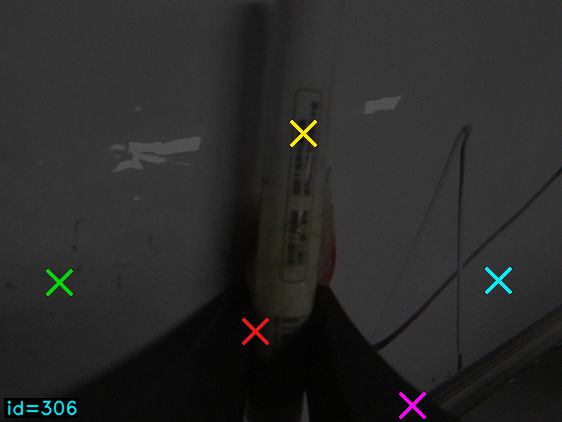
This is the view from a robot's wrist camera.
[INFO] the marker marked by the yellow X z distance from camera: 88 mm
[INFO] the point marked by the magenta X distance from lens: 66 mm
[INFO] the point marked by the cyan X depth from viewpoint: 182 mm
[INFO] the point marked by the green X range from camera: 95 mm
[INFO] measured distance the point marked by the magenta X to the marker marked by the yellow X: 52 mm
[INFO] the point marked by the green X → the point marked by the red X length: 44 mm
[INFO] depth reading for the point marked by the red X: 97 mm
